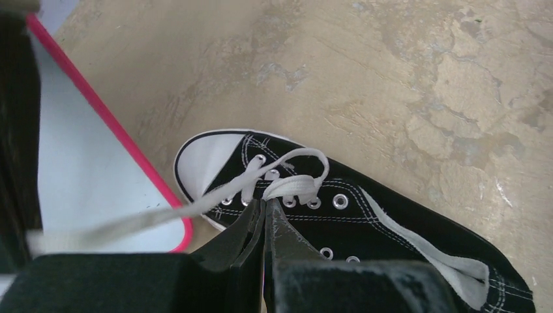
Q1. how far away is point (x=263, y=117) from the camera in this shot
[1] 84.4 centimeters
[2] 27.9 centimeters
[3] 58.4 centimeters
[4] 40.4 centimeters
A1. 2

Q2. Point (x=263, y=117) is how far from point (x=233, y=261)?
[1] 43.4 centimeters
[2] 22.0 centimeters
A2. 2

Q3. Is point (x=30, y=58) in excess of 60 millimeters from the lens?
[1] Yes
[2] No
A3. 1

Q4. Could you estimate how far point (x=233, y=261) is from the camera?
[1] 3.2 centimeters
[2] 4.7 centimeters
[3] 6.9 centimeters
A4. 3

